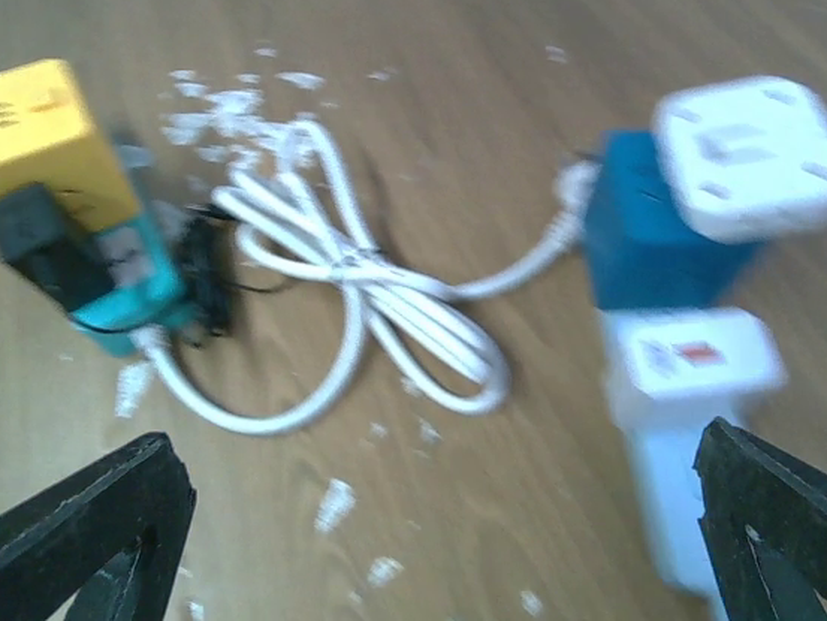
Q: Which way in the image, up or down, should the robot move the yellow socket cube at (27,126) to put it at the teal power strip?
A: Down
Q: In image coordinates, must the yellow socket cube at (27,126) move up or down to reach the black adapter?
A: Down
Q: What direction should the gripper shift laterally to get farther from the yellow socket cube at (27,126)?
A: Right
Q: In the frame, is the teal power strip left or right of the gripper jaws?
A: Left
